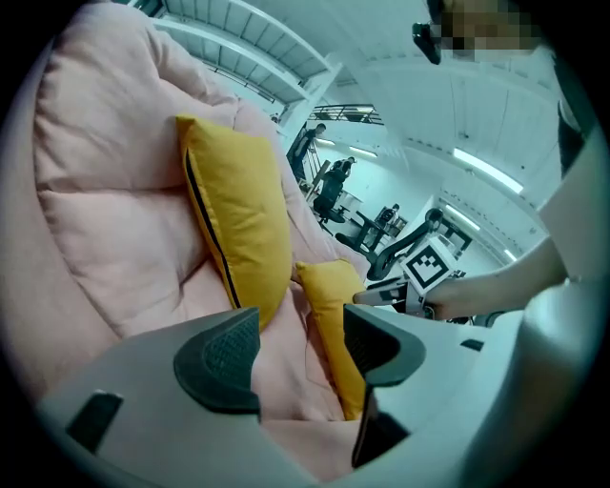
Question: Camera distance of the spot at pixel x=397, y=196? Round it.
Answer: about 3.6 m

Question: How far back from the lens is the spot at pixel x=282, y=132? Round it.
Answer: about 1.1 m

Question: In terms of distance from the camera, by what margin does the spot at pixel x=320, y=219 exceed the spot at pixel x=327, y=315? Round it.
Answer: about 2.3 m

